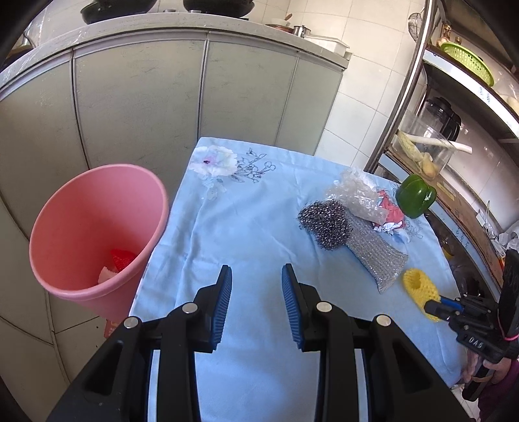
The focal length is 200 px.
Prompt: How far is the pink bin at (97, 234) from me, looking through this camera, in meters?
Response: I'd estimate 0.288 m.

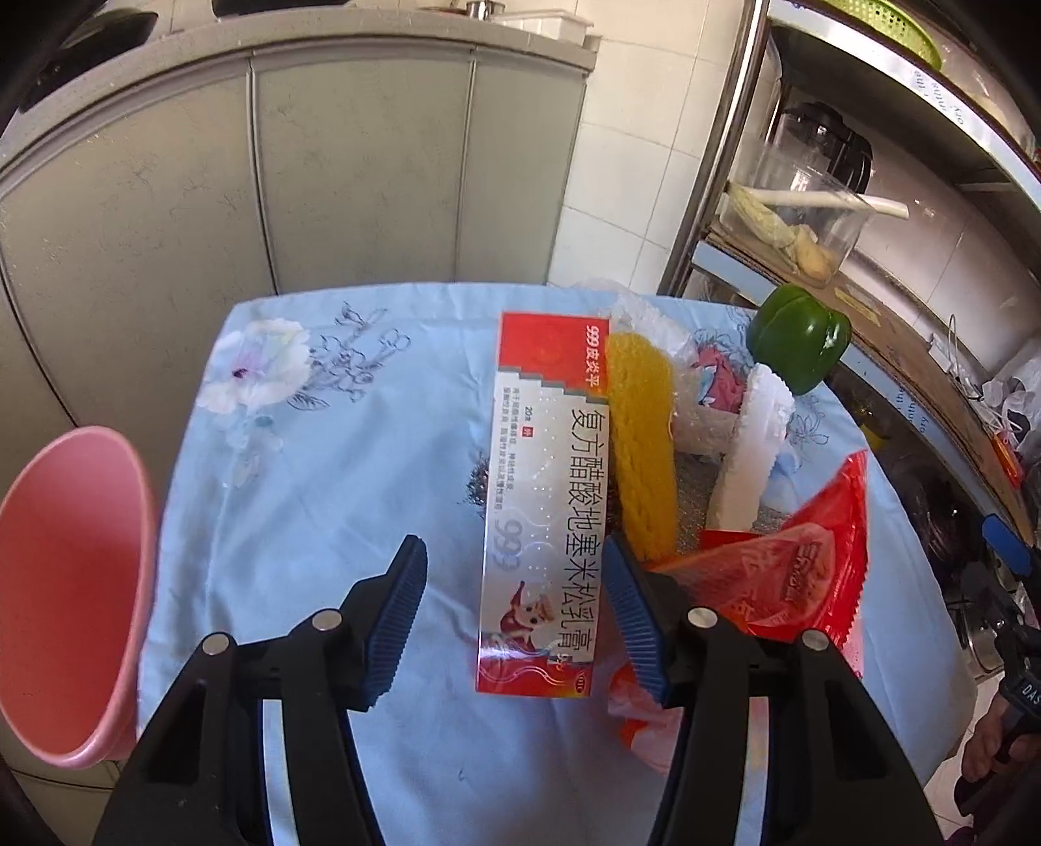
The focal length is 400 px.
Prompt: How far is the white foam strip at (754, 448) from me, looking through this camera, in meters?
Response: I'd estimate 0.178 m.

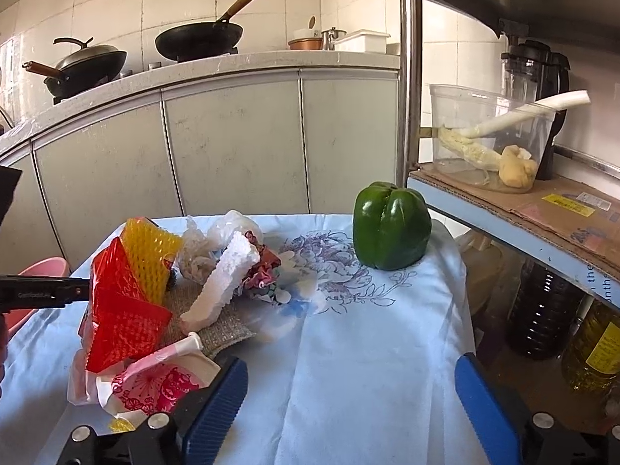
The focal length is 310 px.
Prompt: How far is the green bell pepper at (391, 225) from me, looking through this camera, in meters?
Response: I'd estimate 0.281 m.

